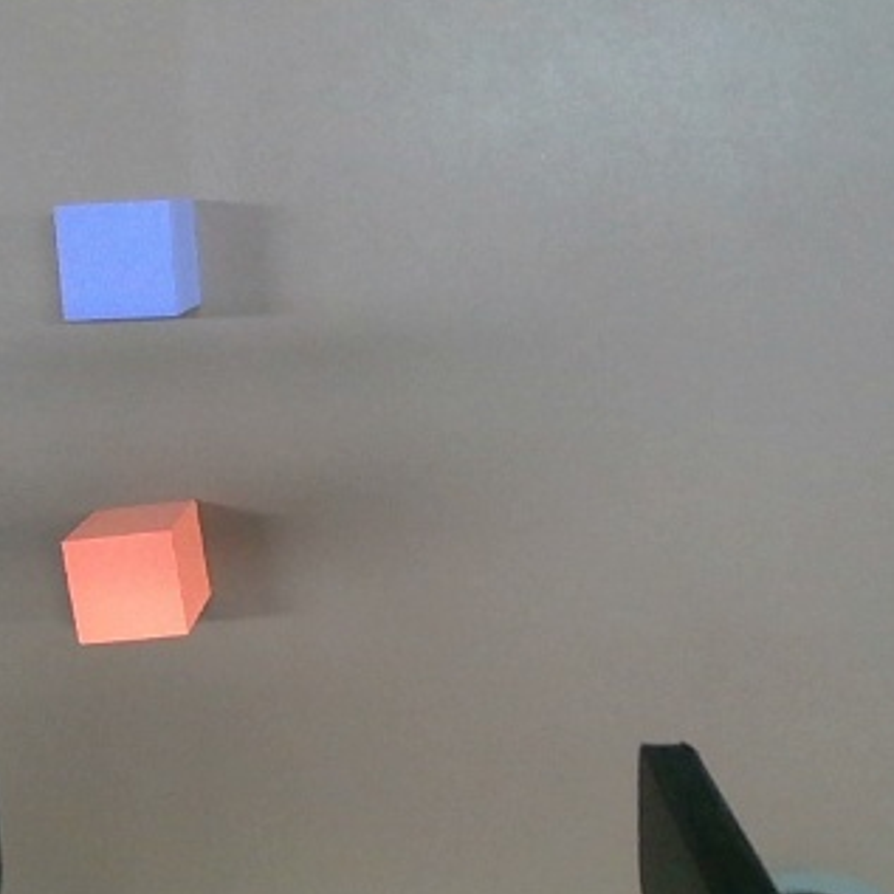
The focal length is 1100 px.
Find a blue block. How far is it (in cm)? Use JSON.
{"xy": [131, 266], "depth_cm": 56.1}
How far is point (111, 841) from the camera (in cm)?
70.0
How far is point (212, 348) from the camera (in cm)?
63.4
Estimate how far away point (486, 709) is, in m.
0.668
